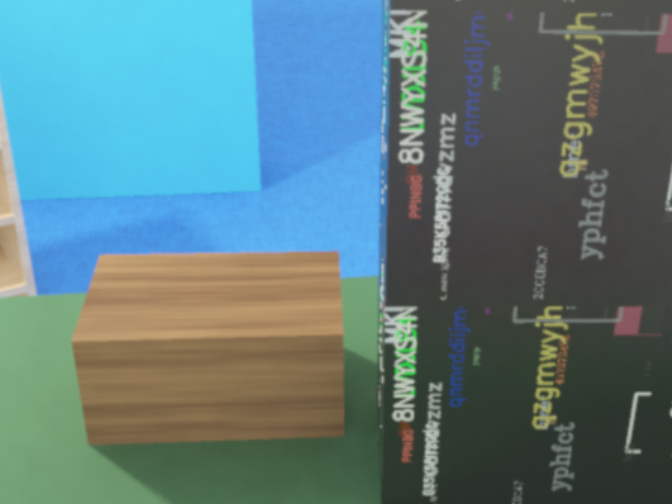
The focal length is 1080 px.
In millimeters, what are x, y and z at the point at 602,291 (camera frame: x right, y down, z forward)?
(66, 10, 266)

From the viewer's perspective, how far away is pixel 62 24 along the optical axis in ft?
9.164

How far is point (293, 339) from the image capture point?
31.8 cm

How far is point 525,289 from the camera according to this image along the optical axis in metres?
0.266

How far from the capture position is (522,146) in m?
0.247

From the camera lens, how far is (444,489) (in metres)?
0.298

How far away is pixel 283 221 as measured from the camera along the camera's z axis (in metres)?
2.911

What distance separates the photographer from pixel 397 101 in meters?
0.242

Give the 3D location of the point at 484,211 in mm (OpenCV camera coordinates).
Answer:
(35, -10, 255)

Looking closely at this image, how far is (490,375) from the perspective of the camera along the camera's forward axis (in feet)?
0.914

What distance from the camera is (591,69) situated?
0.779ft
